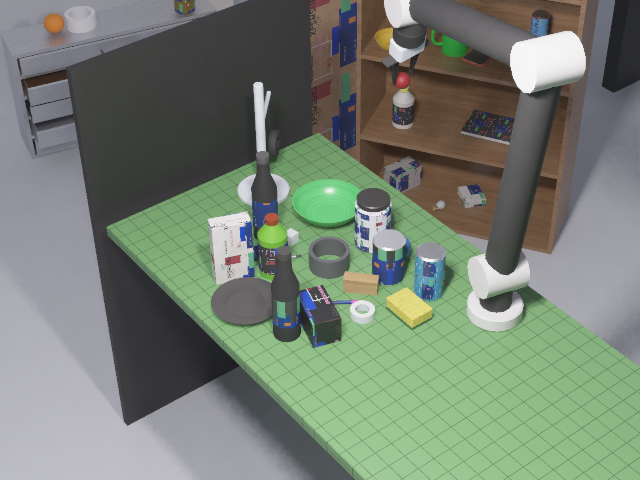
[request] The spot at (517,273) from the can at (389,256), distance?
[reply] 0.29 meters
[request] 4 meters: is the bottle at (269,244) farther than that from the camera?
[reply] No
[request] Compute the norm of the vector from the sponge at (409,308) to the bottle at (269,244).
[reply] 0.34 meters
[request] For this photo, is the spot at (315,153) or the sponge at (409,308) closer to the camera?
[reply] The sponge at (409,308)
